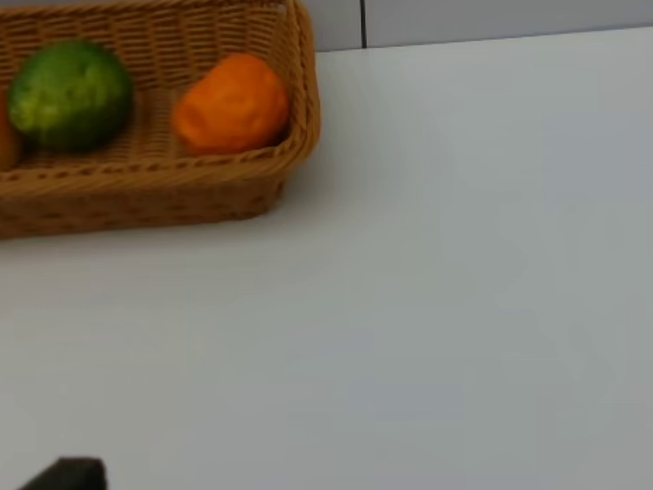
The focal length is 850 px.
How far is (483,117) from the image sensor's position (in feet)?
2.069

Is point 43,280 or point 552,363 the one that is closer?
point 552,363

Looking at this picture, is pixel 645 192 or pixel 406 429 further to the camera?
pixel 645 192

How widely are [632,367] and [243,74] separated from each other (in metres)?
0.289

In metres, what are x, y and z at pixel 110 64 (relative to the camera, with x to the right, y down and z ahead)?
(-0.144, -0.121, 0.589)

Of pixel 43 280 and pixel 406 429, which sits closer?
pixel 406 429

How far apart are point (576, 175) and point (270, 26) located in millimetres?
247

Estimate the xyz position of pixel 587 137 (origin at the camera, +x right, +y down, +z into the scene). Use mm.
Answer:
(187, -77, 605)

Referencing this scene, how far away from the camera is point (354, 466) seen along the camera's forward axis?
0.424 meters

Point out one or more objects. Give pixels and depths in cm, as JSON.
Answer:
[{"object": "tan basket", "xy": [109, 202], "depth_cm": 52.6}]

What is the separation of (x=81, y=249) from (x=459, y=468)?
0.281 metres

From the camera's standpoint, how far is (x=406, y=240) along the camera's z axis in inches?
21.26

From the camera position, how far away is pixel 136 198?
0.523m

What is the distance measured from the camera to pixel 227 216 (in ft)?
1.830

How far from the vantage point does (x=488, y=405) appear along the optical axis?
1.460 feet

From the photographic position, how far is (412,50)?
70.3 cm

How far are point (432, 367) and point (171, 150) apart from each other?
0.829 feet

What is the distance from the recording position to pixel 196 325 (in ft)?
1.641
